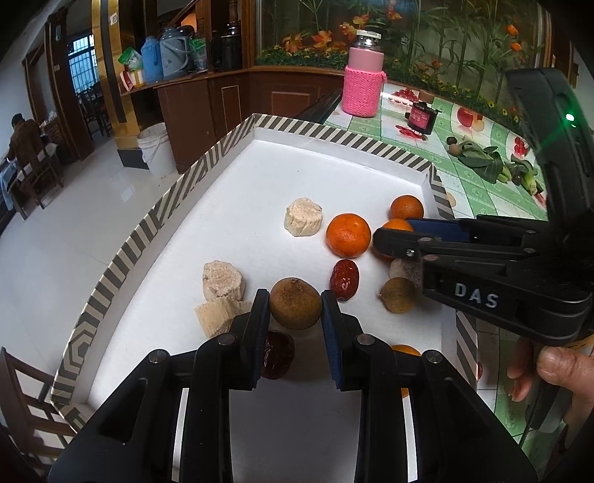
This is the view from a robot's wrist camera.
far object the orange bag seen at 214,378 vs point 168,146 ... orange bag not visible
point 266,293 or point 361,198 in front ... point 266,293
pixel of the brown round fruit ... 295,303
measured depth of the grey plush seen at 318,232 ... not in frame
